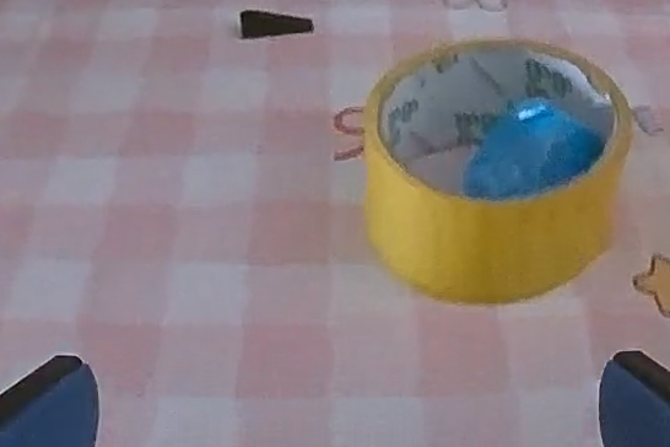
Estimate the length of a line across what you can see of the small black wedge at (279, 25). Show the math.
Real size: about 3.3 cm
Edge pixels: (238, 25), (313, 25)
Size in the image = 313 - 238 = 75 px
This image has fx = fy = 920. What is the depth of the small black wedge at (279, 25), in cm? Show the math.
Depth = focal length * real size / size in the image = 920 * 3.3 / 75 = 40.5 cm
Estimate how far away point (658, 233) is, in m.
0.304
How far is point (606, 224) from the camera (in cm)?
29.2
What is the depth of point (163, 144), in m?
0.341
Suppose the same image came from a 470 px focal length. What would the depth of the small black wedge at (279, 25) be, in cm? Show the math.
Depth = focal length * real size / size in the image = 470 * 3.3 / 75 = 20.7 cm
